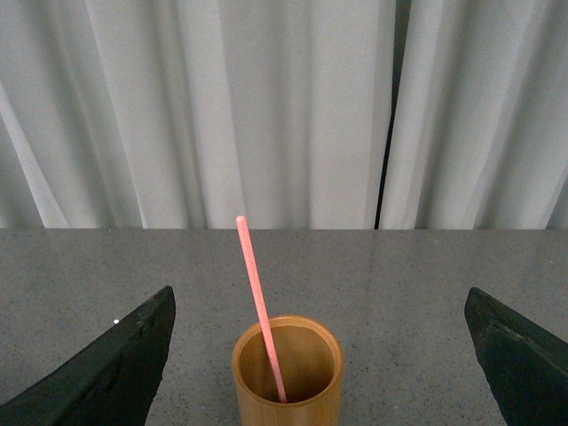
[INFO] farthest of the spot at (441, 183) and the spot at (127, 374): the spot at (441, 183)
[INFO] d(the spot at (264, 358), the spot at (543, 130)): 0.58m
[INFO] measured depth of the spot at (454, 64): 0.54m
[INFO] the spot at (264, 358) camera distance: 0.29m
[INFO] estimated depth of the spot at (68, 177): 0.61m
[INFO] the spot at (338, 228) depth from viewpoint: 0.66m
